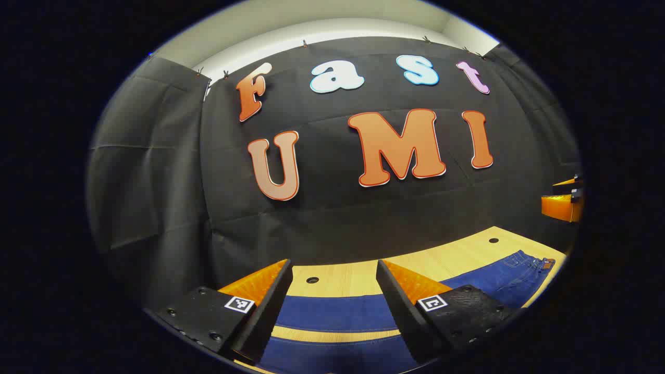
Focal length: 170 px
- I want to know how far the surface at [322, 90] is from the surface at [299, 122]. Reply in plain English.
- Around 21.6 centimeters.
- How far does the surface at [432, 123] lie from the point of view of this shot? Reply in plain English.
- Depth: 56.7 centimeters.
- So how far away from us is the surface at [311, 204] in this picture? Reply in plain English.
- Approximately 71.8 centimeters.
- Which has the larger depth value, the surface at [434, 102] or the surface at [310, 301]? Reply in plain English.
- The surface at [434, 102] sits farther back.
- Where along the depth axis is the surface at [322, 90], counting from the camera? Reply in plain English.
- Somewhere near 66.9 centimeters.
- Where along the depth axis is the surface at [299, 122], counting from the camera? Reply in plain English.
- Somewhere near 69.0 centimeters.
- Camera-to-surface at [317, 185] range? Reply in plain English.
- That's 70.1 centimeters.
